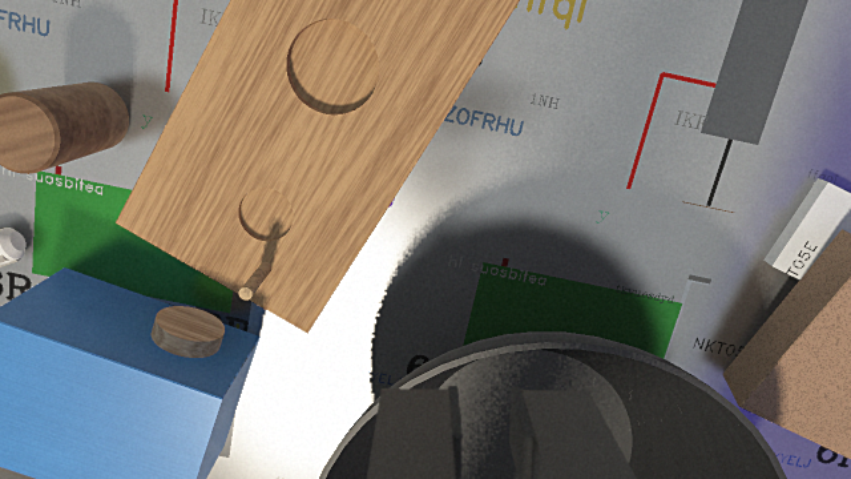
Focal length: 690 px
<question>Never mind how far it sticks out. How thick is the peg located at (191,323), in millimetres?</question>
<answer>31 mm</answer>
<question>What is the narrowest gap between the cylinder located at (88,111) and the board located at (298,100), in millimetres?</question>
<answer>16 mm</answer>
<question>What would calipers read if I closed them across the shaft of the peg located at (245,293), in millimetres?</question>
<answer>6 mm</answer>
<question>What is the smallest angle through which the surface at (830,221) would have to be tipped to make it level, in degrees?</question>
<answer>0°</answer>
